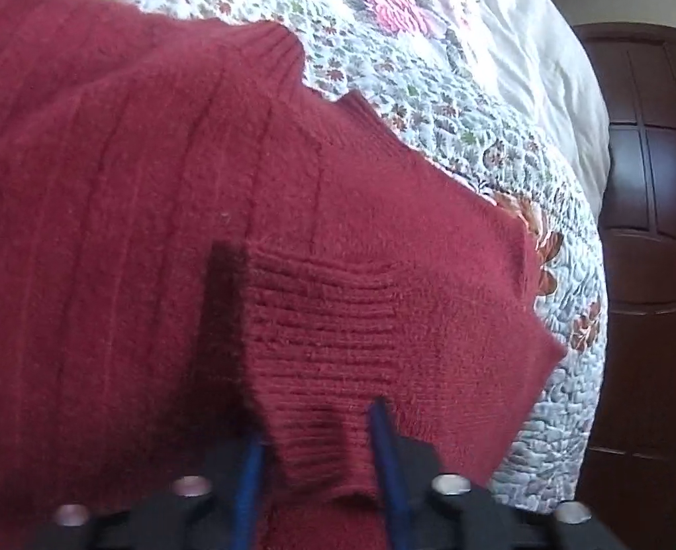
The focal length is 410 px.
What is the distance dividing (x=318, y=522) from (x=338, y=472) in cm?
2.8

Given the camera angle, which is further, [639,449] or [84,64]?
[639,449]

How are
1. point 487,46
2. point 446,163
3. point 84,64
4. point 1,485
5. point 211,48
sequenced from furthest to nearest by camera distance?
point 487,46, point 446,163, point 211,48, point 84,64, point 1,485

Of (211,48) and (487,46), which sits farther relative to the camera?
(487,46)

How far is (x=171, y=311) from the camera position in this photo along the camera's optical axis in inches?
4.17

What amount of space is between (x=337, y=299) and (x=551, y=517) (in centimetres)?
9.2

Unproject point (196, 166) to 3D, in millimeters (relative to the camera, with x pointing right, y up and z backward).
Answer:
(-41, 32, -112)

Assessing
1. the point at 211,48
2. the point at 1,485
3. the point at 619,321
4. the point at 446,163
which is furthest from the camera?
the point at 619,321

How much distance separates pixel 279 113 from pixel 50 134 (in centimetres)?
8.5

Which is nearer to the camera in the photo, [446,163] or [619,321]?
[446,163]

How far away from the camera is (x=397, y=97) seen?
0.896ft

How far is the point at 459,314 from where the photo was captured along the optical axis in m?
0.179

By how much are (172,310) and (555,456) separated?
488 mm

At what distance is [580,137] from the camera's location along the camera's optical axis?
0.745 metres

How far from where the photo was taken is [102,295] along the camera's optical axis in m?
0.094

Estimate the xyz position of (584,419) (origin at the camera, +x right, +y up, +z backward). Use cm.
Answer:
(33.2, -18.5, -45.0)

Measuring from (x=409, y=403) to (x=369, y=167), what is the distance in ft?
0.333

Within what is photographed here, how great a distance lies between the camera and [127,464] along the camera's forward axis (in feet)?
0.304

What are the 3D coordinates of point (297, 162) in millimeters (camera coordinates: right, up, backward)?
(-14, 40, -142)

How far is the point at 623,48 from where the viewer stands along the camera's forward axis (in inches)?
35.97

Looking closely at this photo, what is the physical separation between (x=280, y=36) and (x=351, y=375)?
0.154 meters

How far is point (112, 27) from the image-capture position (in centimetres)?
10.8

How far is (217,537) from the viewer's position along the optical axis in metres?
0.063
